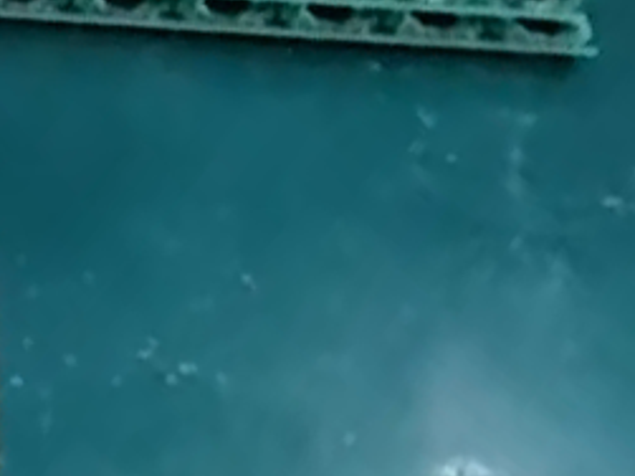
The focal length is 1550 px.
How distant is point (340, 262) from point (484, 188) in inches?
2.14

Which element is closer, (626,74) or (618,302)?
(618,302)

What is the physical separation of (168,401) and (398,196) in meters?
0.108

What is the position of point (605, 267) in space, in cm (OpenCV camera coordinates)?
(7.2, 0.7, 39.8)

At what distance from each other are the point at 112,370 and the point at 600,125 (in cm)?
18.1

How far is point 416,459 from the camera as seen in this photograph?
0.332 m

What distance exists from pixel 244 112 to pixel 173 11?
0.167 ft

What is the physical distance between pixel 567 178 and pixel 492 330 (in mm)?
75

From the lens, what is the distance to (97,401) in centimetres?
33.7

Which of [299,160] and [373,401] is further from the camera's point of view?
[299,160]

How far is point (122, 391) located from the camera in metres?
0.340

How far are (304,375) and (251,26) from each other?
0.568 feet

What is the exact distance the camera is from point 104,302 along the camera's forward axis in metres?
0.367

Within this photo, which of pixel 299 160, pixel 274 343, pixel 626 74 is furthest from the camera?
pixel 626 74

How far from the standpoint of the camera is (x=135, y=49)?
1.602ft

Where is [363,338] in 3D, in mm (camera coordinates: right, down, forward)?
(10, 23, 363)

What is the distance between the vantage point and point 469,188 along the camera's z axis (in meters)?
0.420

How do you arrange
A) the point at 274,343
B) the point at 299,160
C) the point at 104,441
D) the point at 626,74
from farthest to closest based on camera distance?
the point at 626,74 → the point at 299,160 → the point at 274,343 → the point at 104,441

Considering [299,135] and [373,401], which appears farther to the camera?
[299,135]

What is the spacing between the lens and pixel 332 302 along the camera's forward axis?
14.71 inches

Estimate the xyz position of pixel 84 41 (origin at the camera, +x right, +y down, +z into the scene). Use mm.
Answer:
(-75, -63, 491)

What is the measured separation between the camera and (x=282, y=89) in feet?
1.566

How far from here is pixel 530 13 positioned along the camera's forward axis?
0.492m
